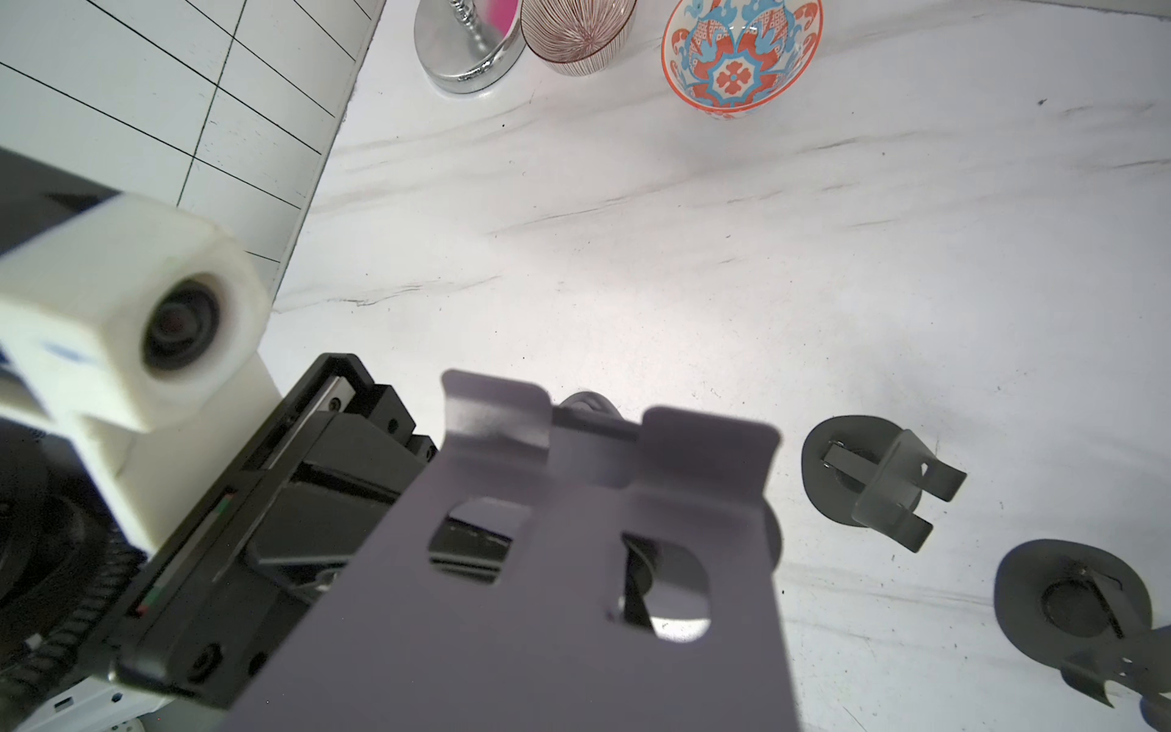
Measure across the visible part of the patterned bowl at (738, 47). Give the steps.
Actual size: about 11.9 cm
Opposite edges: (662, 59), (811, 59)
Apparent size = 811 - 662 = 149 px
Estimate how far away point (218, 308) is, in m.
0.084
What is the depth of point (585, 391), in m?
0.409
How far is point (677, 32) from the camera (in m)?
0.362
